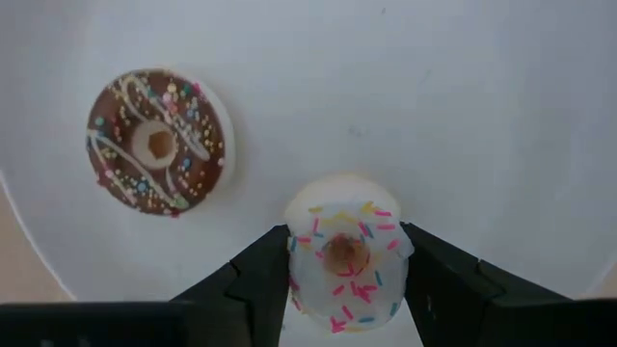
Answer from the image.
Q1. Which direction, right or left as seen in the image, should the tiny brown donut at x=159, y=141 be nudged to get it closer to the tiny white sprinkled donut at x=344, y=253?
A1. right

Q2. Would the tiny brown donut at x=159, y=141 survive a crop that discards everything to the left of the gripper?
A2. no

